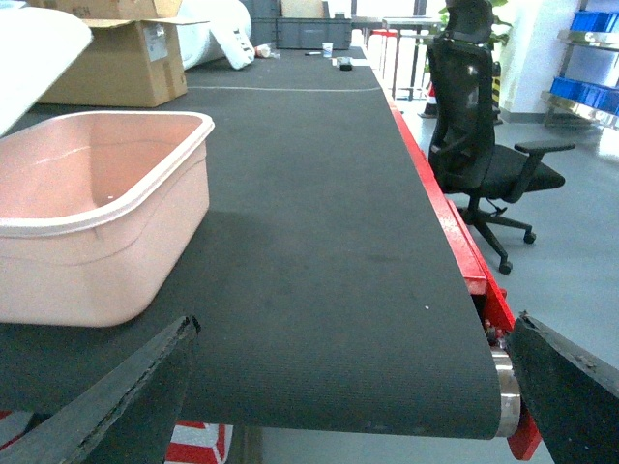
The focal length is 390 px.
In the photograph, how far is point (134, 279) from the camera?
14.89 inches

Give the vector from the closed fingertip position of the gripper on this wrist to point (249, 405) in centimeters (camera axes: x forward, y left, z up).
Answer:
(25.9, 7.0, -13.1)

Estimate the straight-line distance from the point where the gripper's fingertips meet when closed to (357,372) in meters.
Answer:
0.287

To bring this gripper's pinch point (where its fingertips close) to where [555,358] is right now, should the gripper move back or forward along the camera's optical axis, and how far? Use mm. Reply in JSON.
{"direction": "back", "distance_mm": 20}

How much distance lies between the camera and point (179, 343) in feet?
0.303

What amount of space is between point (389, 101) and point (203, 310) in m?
1.155

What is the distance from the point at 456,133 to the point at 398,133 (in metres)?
0.873

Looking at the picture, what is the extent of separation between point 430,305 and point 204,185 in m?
0.351

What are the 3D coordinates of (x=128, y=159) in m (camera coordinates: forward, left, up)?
(0.588, 0.285, 0.124)

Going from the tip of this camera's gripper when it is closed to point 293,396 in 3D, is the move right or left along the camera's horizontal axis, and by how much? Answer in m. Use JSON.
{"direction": "left", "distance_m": 0.029}

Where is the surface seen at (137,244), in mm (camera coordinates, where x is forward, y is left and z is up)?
(369, 169, -3)

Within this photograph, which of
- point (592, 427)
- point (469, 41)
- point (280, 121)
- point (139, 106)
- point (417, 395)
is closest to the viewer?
point (592, 427)

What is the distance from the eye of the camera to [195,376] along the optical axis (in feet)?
1.201

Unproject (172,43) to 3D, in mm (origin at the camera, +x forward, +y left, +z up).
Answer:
(1294, 478, 668)

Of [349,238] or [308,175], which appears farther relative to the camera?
[308,175]

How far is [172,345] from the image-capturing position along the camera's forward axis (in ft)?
0.291

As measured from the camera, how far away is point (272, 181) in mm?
741

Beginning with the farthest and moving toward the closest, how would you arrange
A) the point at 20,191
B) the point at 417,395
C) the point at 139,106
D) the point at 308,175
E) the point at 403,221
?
the point at 139,106 → the point at 308,175 → the point at 403,221 → the point at 20,191 → the point at 417,395

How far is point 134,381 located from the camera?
76 mm

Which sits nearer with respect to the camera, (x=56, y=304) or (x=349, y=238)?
(x=56, y=304)

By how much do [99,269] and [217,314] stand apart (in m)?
0.128

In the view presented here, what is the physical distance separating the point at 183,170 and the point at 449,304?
1.132ft

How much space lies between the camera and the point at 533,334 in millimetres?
88

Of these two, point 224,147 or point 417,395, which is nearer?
point 417,395

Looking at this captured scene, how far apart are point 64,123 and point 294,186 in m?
0.369

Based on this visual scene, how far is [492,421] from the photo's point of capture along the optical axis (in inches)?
13.74

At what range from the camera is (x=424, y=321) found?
411mm
